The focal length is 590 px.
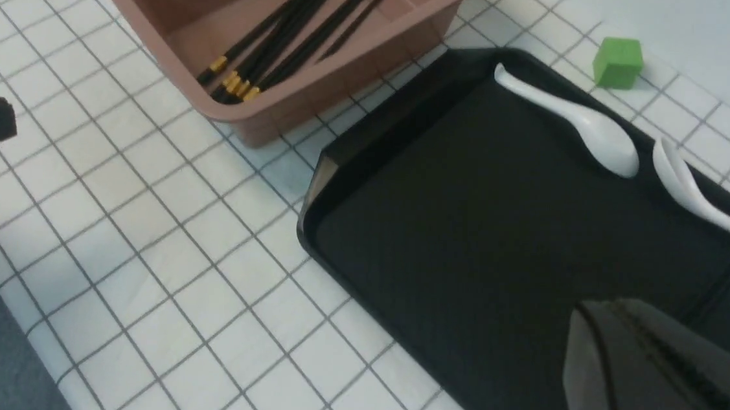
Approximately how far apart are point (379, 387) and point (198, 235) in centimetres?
19.3

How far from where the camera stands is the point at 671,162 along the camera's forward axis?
0.502 m

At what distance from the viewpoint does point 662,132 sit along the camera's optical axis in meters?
0.552

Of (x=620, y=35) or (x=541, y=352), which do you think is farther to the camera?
(x=620, y=35)

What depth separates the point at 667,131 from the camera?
554 mm

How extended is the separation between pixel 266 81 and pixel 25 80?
0.770 ft

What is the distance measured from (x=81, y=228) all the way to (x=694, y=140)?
0.551 metres

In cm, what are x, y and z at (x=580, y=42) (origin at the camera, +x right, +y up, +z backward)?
(22.6, 17.1, -61.7)

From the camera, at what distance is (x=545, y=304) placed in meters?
0.462

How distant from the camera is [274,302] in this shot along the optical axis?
45.4 cm

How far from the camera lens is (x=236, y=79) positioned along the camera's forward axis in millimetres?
563

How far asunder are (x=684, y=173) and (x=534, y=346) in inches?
7.95

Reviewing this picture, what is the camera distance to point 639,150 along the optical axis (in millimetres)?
543

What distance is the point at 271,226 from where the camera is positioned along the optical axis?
49.1 centimetres

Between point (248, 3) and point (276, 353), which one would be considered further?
point (248, 3)

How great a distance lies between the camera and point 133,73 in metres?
0.578

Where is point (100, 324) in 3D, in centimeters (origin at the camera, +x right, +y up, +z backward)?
(-19.8, -9.0, -44.2)

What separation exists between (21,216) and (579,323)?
1.638 ft

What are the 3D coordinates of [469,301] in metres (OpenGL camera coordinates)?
(0.083, -0.076, -0.463)

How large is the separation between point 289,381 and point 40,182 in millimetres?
283
